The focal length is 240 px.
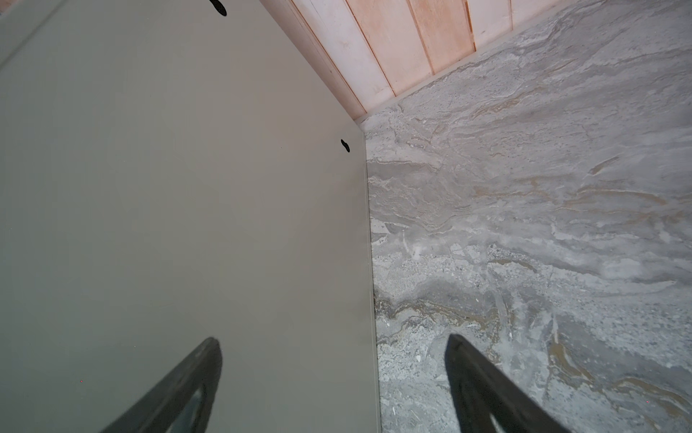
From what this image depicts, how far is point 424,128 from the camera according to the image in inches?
14.74

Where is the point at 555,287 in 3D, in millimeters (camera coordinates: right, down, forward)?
(208, 64, 221)

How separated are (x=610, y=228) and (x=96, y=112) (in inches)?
15.24

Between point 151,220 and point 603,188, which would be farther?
point 603,188

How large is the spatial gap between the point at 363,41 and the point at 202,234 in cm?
39.1

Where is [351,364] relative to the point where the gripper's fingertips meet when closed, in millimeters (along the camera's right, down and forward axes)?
(25, 97, 157)

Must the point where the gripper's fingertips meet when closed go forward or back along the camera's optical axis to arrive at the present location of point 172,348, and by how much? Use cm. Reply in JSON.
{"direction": "forward", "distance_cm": 3.4}

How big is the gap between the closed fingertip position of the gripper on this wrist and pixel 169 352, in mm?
91

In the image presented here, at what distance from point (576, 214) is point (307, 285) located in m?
0.27

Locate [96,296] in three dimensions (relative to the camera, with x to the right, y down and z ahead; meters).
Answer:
(-0.106, 0.036, 0.110)

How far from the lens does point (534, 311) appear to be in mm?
223

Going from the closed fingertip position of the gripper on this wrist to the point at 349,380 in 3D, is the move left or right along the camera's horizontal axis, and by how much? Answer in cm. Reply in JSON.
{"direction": "right", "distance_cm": 2.2}

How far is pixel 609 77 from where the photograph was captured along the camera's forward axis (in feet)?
0.83

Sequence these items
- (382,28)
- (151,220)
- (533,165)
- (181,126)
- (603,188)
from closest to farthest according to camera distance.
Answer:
(151,220) → (181,126) → (603,188) → (533,165) → (382,28)

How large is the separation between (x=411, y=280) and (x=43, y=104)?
0.33 m

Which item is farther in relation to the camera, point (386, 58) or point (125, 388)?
point (386, 58)

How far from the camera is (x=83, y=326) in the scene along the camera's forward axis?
0.10m

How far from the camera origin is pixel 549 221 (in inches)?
9.50

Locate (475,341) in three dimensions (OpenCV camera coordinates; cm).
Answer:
(14.7, 12.0, 24.1)

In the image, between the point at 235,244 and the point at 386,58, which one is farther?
the point at 386,58

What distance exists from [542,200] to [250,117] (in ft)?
1.00

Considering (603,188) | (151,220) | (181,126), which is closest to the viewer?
(151,220)

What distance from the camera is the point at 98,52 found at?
0.14 meters

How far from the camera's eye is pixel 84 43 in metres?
0.13

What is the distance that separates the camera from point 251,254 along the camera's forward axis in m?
0.18

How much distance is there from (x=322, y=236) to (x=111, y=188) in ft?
0.59

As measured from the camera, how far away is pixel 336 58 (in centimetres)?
42.2
